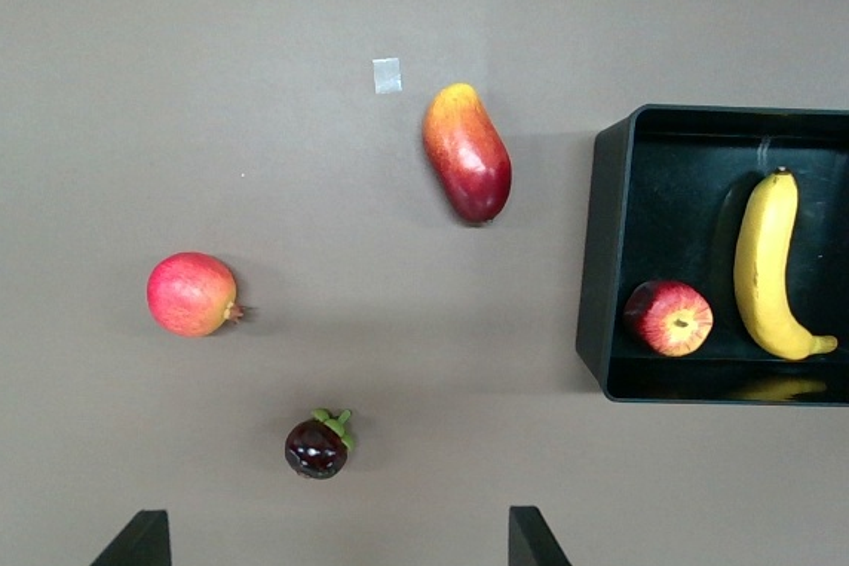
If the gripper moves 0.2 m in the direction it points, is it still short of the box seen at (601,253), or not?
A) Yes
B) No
A)
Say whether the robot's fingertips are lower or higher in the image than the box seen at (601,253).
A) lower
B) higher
A)
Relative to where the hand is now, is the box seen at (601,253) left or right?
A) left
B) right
B)
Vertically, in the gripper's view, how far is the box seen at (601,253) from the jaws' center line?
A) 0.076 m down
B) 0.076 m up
B)
